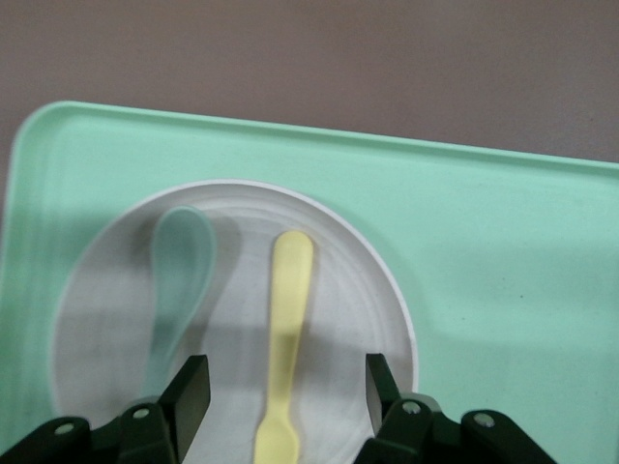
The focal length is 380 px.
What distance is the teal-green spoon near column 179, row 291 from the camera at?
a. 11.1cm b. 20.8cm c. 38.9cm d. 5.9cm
b.
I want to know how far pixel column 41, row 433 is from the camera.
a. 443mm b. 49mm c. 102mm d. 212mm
c.
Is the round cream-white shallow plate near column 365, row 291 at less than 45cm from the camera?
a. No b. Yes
b.
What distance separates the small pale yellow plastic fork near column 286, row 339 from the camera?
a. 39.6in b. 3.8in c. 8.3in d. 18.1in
c.
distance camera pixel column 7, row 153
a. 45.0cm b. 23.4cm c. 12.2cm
b.
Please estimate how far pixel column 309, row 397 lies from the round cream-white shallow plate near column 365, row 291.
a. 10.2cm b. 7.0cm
b.
